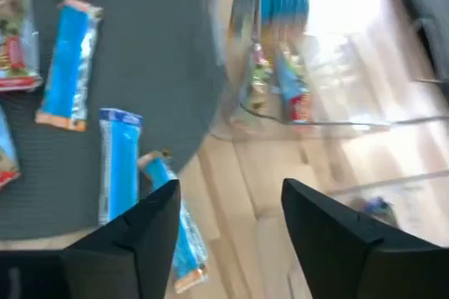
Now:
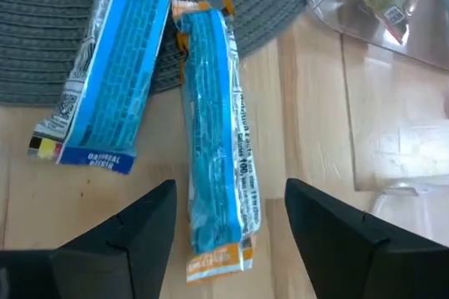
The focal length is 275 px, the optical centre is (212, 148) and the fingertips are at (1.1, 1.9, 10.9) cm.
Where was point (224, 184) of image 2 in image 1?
[183, 243]
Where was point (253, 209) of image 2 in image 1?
[201, 249]
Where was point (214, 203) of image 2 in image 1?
[180, 254]
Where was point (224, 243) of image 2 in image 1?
[190, 270]
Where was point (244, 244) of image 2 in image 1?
[201, 267]
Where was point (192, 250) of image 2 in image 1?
[176, 278]
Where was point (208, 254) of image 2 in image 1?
[184, 278]
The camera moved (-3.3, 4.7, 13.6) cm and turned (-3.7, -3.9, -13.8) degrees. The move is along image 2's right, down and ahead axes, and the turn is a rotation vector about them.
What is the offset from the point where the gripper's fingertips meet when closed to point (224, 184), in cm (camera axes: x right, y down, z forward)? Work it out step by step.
Same point in image 1: (183, 243)
Lens distortion: small
Corrected for the turn = (183, 243) rotated by (3.7, 3.9, 13.8) degrees = (183, 216)
Disparity in x = 183 - 224 = -41 px
Pixels from centre = 183 - 212 = -29 px
Depth = (focal length · move right - pixels from centre · move ahead) / disparity = (275 · (-3.3) - (-29) · 13.6) / (-41) = (-907.5 - (-394.4)) / (-41) = -513.1 / (-41) = 12.5 cm
Right of the camera = (x - centre x) · depth / focal length = (224 - 212) · 12.5 / 275 = 0.5 cm
Down from the camera = (y - centre y) · depth / focal length = (184 - 148) · 12.5 / 275 = 1.6 cm
From the fingertips = (right, down, depth) - fingertips = (0.5, 1.6, 12.5) - (1.1, 1.9, 10.9) = (-0.6, -0.3, 1.6) cm
Between the fingers? no
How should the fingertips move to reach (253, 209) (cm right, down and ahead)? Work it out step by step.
Same point in image 1: (201, 249)
Lens distortion: small
Corrected for the turn = (201, 249) rotated by (3.7, 3.9, 13.8) degrees = (198, 226)
Disparity in x = 198 - 253 = -55 px
Pixels from centre = 198 - 212 = -14 px
Depth = (focal length · move right - pixels from centre · move ahead) / disparity = (275 · (-3.3) - (-14) · 13.6) / (-55) = (-907.5 - (-190.4)) / (-55) = -717.1 / (-55) = 13.0 cm
Right of the camera = (x - centre x) · depth / focal length = (253 - 212) · 13.0 / 275 = 1.9 cm
Down from the camera = (y - centre y) · depth / focal length = (209 - 148) · 13.0 / 275 = 2.9 cm
From the fingertips = (right, down, depth) - fingertips = (1.9, 2.9, 13.0) - (1.1, 1.9, 10.9) = (0.8, 1.0, 2.1) cm
Between the fingers? no
